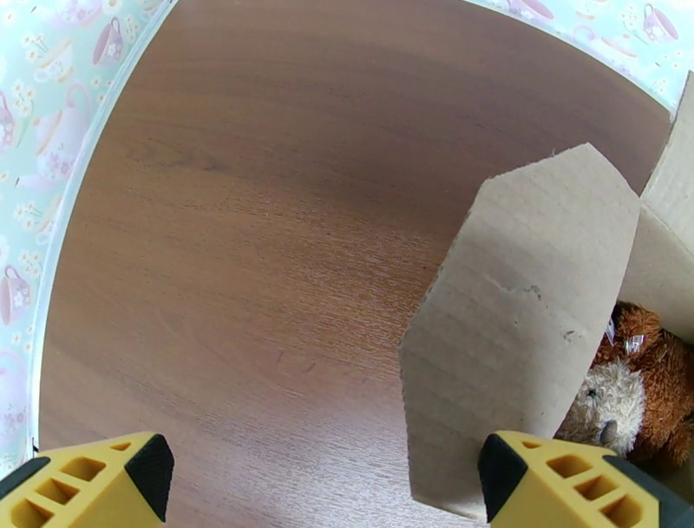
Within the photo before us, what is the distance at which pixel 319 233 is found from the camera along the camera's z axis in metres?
0.27

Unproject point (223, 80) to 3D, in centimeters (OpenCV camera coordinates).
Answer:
(-9.8, -17.9, 29.5)

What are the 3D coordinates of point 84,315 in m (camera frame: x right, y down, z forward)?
(-0.225, 0.039, 0.278)

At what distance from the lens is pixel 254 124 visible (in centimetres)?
28.6

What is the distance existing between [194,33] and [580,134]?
410 millimetres

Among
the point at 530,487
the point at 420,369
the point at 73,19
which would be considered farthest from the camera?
the point at 73,19

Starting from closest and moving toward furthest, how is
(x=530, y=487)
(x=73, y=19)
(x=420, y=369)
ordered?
(x=530, y=487)
(x=420, y=369)
(x=73, y=19)

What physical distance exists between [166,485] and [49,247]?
0.39 m

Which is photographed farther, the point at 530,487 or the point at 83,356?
the point at 83,356

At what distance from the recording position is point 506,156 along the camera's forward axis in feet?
0.89

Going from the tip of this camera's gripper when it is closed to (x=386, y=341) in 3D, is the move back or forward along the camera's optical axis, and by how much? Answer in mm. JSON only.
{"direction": "forward", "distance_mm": 169}

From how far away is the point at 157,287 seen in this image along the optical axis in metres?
0.28

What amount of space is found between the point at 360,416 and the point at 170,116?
1.003 feet

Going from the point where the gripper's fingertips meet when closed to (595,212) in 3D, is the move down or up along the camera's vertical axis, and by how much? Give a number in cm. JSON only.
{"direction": "up", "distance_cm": 6.9}

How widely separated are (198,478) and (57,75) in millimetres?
429

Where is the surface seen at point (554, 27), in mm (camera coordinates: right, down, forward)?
(283, -307, 299)

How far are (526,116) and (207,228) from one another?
296mm

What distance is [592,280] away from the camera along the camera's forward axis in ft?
0.31

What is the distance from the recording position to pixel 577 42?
30.0cm

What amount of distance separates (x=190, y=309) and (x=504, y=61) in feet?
1.21

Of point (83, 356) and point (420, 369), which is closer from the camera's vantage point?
point (420, 369)

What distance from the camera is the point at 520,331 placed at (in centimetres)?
9.4

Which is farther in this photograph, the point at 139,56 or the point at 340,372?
the point at 139,56

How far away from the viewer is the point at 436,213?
10.56 inches

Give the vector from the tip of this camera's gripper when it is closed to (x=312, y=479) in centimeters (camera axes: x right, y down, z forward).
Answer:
(-1.5, 11.1, 16.0)

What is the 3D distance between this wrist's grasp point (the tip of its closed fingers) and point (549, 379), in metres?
0.07

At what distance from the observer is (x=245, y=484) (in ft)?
0.83
